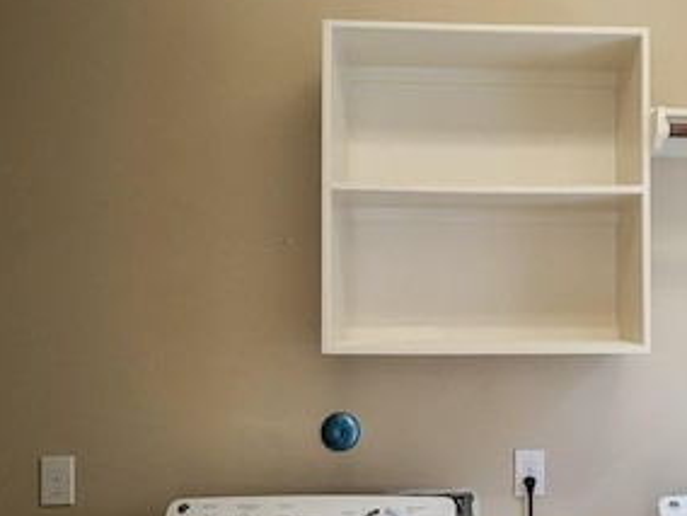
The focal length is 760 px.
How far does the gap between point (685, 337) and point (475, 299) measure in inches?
21.1

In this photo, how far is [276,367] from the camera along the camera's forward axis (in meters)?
1.89

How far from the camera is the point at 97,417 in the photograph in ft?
6.38

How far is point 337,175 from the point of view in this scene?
1755 mm

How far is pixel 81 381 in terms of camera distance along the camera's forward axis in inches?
77.0

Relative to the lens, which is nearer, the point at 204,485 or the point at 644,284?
the point at 644,284

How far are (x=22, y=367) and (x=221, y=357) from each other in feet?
1.51

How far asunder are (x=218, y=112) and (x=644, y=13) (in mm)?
1082

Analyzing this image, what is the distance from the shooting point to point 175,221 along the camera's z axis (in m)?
1.95

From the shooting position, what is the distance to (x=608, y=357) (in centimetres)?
178

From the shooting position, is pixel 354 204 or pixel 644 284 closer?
pixel 644 284

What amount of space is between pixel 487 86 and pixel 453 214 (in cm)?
32

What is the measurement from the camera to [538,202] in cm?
172

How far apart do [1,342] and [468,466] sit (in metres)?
1.15

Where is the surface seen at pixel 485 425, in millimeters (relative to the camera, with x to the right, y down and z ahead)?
(348, 408, 1813)

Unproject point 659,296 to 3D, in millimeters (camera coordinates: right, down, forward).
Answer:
(784, 95, 1779)

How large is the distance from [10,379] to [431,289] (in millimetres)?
1015

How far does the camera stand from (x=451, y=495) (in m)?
1.78

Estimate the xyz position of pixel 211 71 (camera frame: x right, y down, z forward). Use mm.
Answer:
(-301, -448, 1970)

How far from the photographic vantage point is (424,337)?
1.79m
